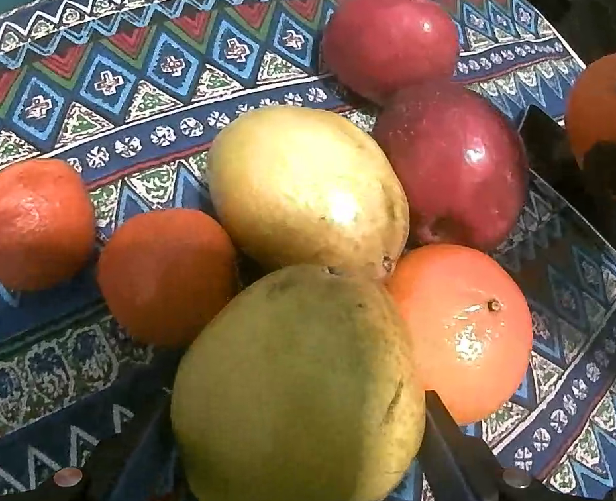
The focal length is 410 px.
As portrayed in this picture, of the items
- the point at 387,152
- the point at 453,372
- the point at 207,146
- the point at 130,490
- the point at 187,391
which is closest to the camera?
the point at 130,490

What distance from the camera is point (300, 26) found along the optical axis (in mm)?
220

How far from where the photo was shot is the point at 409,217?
15.2cm

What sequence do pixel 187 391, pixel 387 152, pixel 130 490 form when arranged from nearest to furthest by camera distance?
pixel 130 490 < pixel 187 391 < pixel 387 152

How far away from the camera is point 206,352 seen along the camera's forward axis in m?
0.09

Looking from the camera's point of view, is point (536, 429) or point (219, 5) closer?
point (536, 429)

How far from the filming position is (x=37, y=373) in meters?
0.12

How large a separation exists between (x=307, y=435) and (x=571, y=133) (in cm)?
14.3

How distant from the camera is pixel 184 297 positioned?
0.11 metres

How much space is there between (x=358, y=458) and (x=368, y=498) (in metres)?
0.01

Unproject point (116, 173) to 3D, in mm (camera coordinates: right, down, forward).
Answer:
(-81, -34, 158)

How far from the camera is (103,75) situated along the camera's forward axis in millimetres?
170

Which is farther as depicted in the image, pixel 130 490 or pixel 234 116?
pixel 234 116

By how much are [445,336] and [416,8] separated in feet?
0.52

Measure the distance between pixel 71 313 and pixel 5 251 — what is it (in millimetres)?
39

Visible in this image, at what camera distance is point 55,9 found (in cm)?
15.9

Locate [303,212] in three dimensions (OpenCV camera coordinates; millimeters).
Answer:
(-1, -11, 115)

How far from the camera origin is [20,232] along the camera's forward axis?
0.10 meters

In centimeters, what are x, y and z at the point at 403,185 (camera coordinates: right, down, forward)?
(3.6, -2.4, 14.8)

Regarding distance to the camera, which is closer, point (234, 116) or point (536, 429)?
point (536, 429)

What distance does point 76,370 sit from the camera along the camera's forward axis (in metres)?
0.12

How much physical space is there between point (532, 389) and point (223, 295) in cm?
15.0

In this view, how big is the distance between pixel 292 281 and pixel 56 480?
0.07 m
